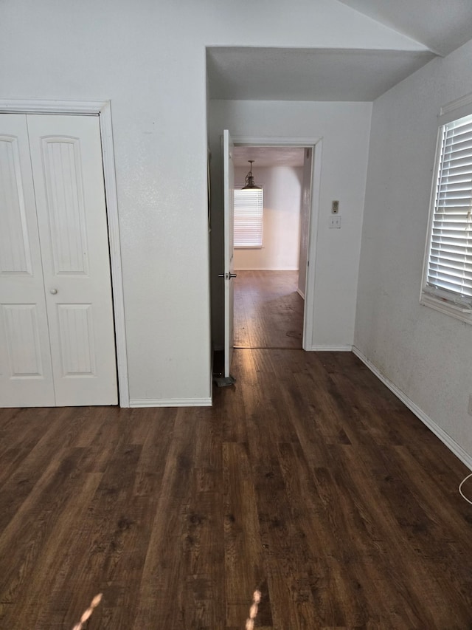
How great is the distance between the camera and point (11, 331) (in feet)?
9.46

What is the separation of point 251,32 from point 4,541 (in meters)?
3.08

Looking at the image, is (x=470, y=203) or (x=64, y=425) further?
(x=64, y=425)

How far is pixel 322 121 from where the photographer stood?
12.4 ft

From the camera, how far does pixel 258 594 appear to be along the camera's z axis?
1524mm

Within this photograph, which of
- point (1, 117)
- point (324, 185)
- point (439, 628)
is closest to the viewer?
point (439, 628)

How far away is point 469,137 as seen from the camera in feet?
7.61

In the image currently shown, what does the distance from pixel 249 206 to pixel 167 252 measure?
7069mm

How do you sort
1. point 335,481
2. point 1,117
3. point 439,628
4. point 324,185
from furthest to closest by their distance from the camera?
point 324,185 → point 1,117 → point 335,481 → point 439,628

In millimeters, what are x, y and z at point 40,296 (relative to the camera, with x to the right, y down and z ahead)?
(-1383, -131, 2834)

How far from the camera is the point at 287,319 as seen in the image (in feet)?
18.3

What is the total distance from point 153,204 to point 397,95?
2165 millimetres

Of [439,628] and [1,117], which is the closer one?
[439,628]

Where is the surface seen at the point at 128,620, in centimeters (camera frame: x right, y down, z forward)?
(-38, 108, 142)

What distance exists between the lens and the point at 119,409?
118 inches

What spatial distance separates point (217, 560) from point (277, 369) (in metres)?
2.22

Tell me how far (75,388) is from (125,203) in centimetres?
142

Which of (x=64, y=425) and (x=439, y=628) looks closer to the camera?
(x=439, y=628)

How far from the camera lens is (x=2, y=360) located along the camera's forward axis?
2.93m

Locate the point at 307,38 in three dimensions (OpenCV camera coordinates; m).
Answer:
(0.46, -1.75, 2.54)

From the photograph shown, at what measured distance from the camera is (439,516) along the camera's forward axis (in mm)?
1919

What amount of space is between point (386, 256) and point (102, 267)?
2.33 m

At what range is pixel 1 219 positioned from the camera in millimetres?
2725
